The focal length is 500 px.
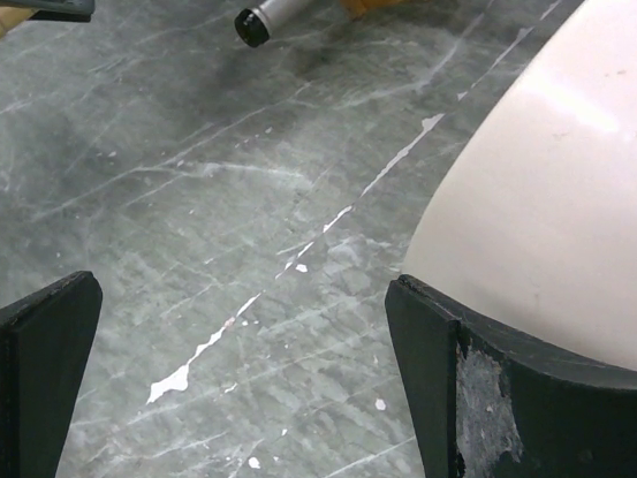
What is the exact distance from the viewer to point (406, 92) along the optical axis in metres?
0.438

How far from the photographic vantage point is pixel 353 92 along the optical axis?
0.440 m

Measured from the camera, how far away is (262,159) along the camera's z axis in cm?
42.3

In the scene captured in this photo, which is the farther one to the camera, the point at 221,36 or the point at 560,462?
the point at 221,36

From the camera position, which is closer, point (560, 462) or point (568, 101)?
point (560, 462)

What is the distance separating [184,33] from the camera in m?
0.478

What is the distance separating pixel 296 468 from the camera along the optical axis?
340 mm

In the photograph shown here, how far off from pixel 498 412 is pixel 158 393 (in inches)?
12.77

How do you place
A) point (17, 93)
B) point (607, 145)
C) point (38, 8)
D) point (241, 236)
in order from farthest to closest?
1. point (17, 93)
2. point (241, 236)
3. point (38, 8)
4. point (607, 145)

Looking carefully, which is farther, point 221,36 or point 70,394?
point 221,36

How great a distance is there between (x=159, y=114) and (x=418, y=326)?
1.276ft

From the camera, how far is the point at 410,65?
1.466 ft

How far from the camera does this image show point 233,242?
1.309 ft

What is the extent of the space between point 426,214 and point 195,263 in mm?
238

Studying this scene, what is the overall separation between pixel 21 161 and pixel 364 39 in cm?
34.1

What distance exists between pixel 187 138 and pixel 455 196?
0.308m

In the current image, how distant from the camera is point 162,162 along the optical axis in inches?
16.88

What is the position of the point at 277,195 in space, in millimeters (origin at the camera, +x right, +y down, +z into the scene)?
(-35, -36, 411)

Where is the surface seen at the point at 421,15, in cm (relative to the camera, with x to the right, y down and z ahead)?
(9.3, -20.6, 46.5)

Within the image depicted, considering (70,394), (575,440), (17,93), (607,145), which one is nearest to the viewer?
(575,440)

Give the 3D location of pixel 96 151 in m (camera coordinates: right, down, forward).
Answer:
(-0.205, -0.081, 0.438)

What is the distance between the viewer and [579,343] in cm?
18.2

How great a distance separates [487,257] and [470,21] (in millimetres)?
342
